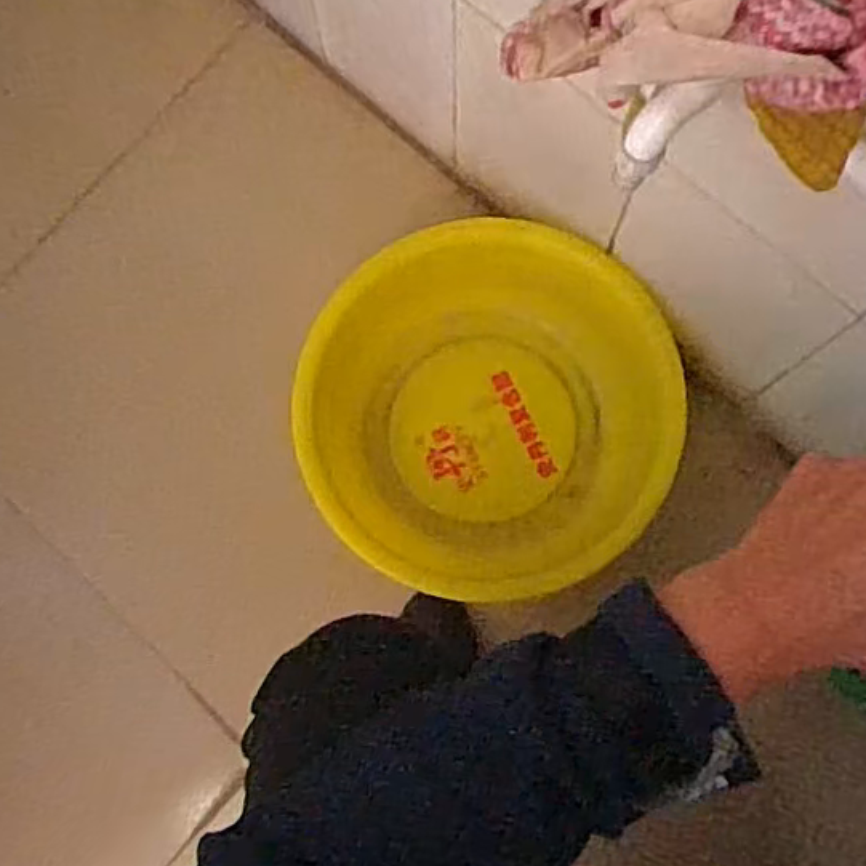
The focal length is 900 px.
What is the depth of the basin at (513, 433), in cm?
88.3
